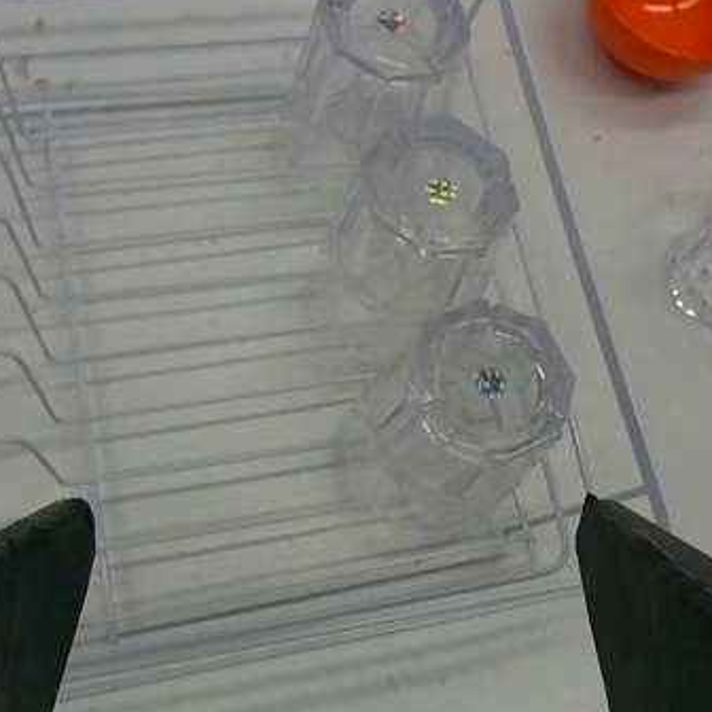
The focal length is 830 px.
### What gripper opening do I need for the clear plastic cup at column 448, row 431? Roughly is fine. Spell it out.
Six centimetres.

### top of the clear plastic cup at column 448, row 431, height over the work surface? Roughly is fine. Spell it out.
Eleven centimetres.

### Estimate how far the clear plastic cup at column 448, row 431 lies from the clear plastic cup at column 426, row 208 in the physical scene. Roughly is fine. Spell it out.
Nine centimetres.

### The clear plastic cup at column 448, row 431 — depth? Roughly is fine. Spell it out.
Thirty-one centimetres.

